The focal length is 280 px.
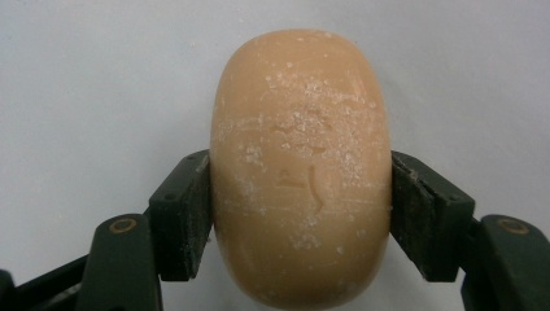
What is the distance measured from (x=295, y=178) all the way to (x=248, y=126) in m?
0.019

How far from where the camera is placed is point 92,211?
12.1 centimetres

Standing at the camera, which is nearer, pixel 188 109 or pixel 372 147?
pixel 372 147

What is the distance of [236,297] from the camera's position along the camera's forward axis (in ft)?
0.380

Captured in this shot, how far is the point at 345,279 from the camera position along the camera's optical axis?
76mm

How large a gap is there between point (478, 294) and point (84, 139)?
0.149 meters

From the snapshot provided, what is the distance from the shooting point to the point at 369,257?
7.8 cm

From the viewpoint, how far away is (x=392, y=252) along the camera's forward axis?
11.5cm

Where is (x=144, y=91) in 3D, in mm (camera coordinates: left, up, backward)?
(58, 29, -126)

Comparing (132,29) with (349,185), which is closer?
(349,185)

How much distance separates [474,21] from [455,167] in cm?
6.5

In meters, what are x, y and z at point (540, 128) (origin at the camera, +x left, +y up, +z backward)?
(-0.110, 0.011, -0.116)

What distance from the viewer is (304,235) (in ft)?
0.239

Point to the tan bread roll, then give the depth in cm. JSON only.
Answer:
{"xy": [301, 169], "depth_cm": 7.3}

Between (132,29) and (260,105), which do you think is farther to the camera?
(132,29)

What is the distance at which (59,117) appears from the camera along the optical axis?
12.6 centimetres

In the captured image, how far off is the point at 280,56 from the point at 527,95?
11.1 cm

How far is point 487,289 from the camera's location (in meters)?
0.060
